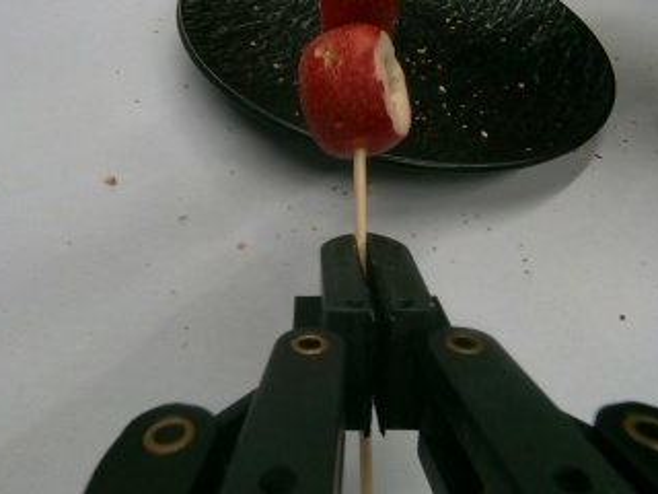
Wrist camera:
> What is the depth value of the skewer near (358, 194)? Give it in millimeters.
102 millimeters
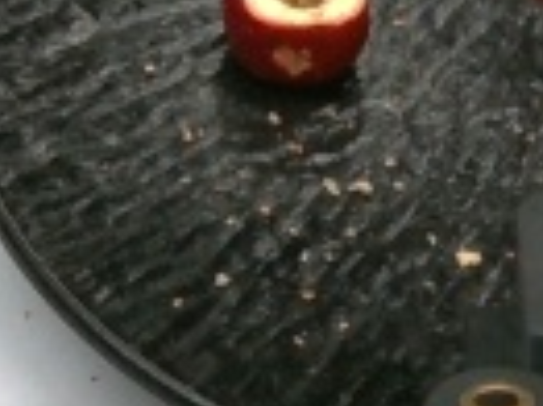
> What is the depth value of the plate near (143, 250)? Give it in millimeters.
155 millimeters
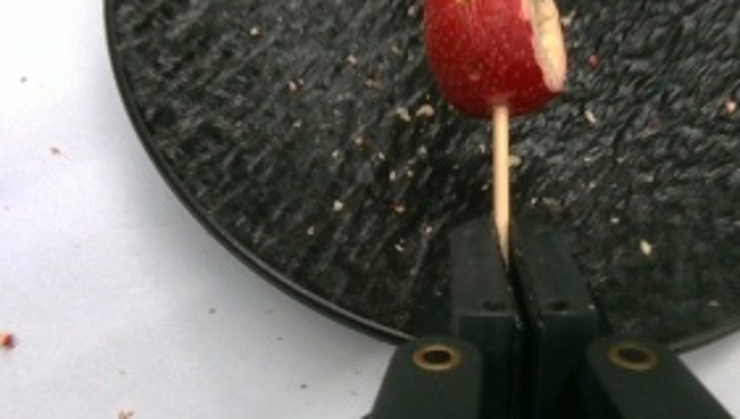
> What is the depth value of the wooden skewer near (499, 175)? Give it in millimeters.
100 millimeters
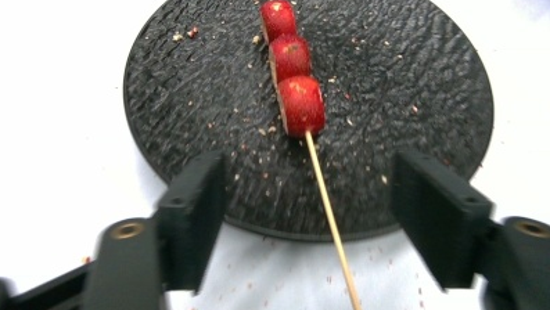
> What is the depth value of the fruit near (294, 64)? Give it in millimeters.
155 millimeters
